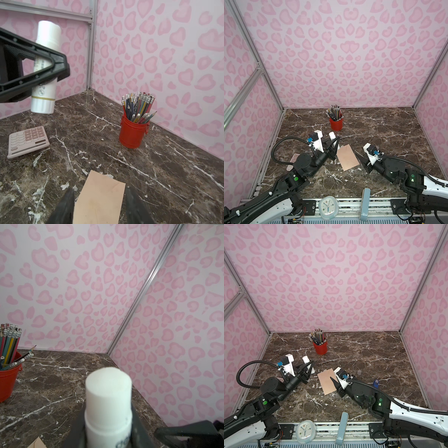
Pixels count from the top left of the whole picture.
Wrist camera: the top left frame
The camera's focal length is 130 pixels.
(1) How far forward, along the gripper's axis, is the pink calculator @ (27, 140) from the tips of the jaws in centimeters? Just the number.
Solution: 29.0
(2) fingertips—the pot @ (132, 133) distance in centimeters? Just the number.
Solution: 38.2
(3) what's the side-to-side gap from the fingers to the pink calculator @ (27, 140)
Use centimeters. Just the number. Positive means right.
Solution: -24.5
